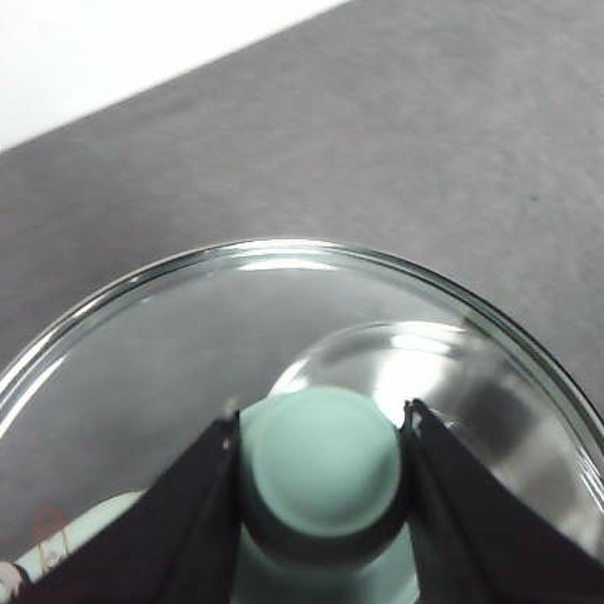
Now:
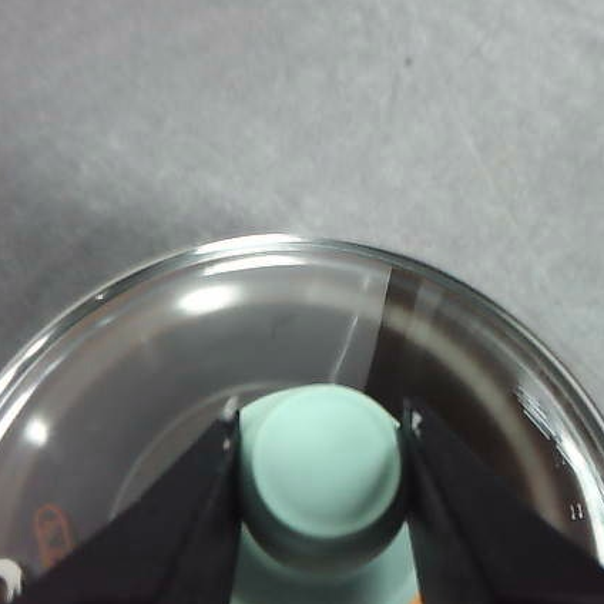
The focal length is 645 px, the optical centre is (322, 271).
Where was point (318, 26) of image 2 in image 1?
[468, 160]
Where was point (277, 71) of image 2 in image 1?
[432, 188]
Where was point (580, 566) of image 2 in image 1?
on the gripper
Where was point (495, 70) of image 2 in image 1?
[602, 217]
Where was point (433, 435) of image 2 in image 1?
on the gripper
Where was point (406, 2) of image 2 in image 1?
[540, 153]
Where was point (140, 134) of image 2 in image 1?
[326, 216]
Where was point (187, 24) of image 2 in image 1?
[371, 143]
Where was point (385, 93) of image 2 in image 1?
[512, 219]
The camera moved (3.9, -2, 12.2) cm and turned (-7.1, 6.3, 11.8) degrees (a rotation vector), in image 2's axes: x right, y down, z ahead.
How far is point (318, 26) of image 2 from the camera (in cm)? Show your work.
Match in image 1: (468, 160)
Lens distortion: small
Without the rotation = (468, 160) rotated by (7.1, -6.3, -11.8) degrees = (365, 58)
Shift in x = 365 - 318 = 47 px
Pixels from centre = 365 - 322 = 43 px
Depth = (focal length * move right - pixels from centre * move ahead) / shift = (645 * 3.9 - 43 * 12.2) / 47 = (2515.5 - 524.6) / 47 = 1990.9 / 47 = 42.4 cm
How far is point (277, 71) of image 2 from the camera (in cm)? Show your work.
Match in image 1: (432, 188)
Lens distortion: small
Without the rotation = (432, 188) rotated by (7.1, -6.3, -11.8) degrees = (335, 93)
Shift in x = 335 - 277 = 58 px
Pixels from centre = 335 - 322 = 13 px
Depth = (focal length * move right - pixels from centre * move ahead) / shift = (645 * 3.9 - 13 * 12.2) / 58 = (2515.5 - 158.6) / 58 = 2356.9 / 58 = 40.6 cm
